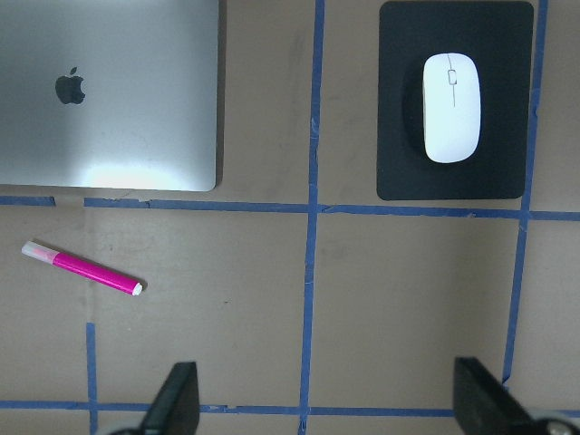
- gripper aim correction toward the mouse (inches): right 5.9; up 5.8
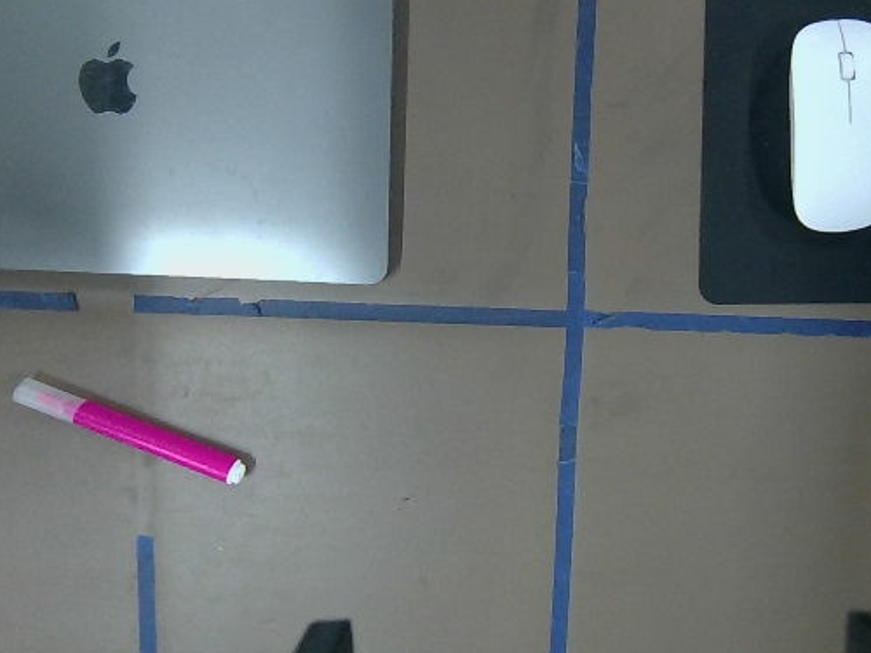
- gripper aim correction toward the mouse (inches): right 6.0; up 6.1
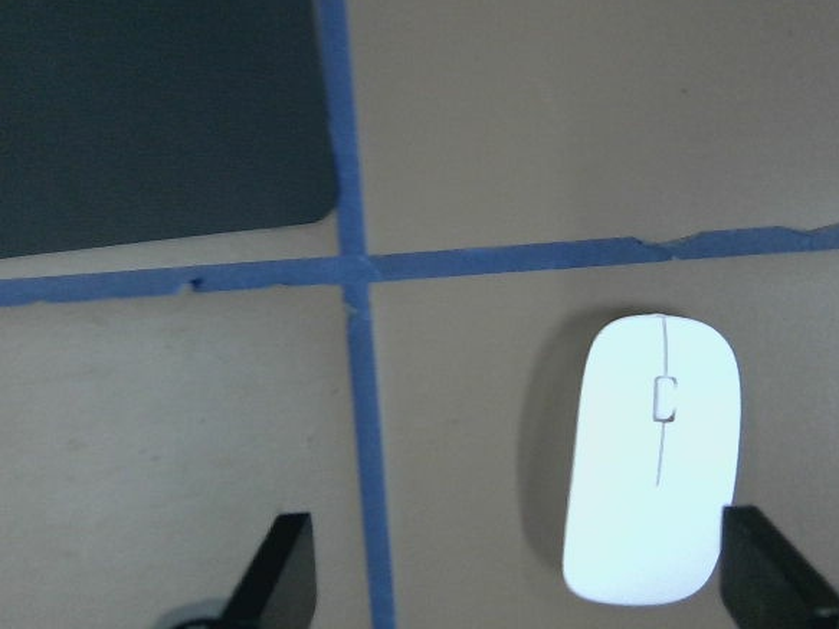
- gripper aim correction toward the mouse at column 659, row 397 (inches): right 2.2; up 0.4
